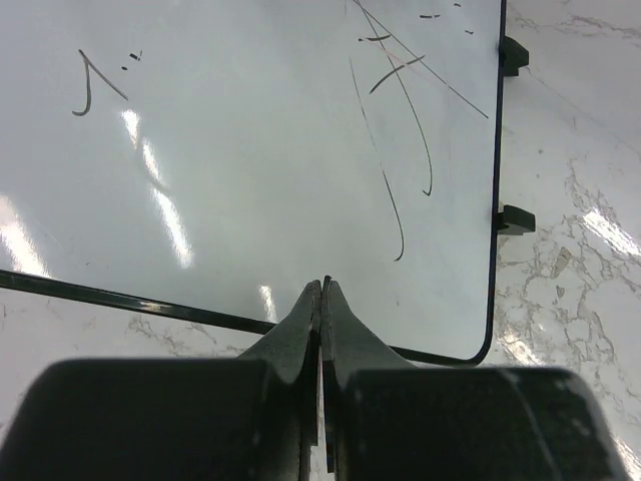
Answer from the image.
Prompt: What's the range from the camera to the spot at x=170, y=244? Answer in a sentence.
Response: Along the camera's viewing axis, the spot at x=170, y=244 is 0.166 m out.

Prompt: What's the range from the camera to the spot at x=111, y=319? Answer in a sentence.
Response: Along the camera's viewing axis, the spot at x=111, y=319 is 0.311 m out.

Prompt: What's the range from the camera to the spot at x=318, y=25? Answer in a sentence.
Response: Along the camera's viewing axis, the spot at x=318, y=25 is 0.224 m out.

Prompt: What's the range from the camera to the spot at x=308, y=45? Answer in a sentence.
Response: Along the camera's viewing axis, the spot at x=308, y=45 is 0.220 m out.

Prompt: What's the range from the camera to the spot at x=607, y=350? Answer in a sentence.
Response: Along the camera's viewing axis, the spot at x=607, y=350 is 0.263 m out.

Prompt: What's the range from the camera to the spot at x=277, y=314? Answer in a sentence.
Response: Along the camera's viewing axis, the spot at x=277, y=314 is 0.184 m out.

